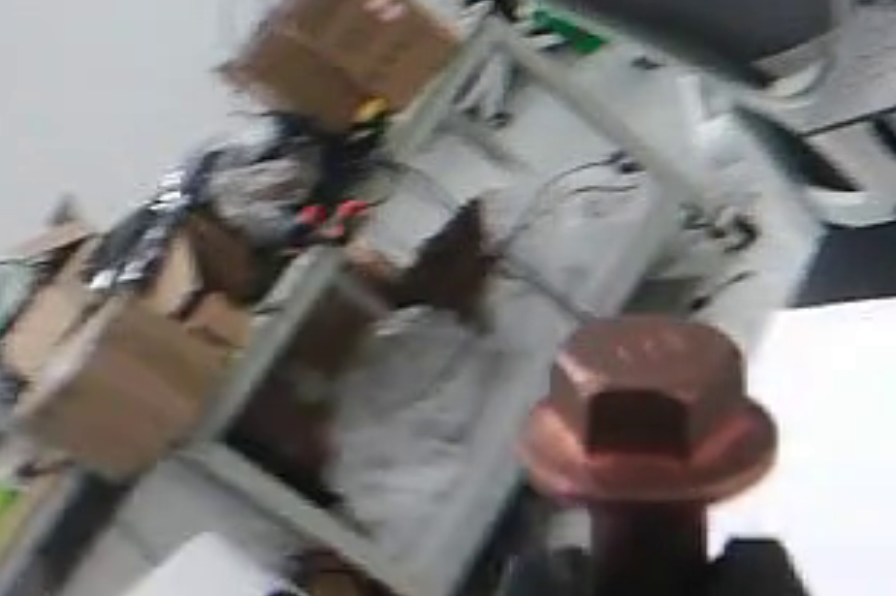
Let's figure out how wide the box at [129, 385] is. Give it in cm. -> 27.8 cm
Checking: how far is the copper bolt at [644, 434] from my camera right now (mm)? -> 101 mm
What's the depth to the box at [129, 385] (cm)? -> 271.6 cm
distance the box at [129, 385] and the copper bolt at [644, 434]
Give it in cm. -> 279.6 cm
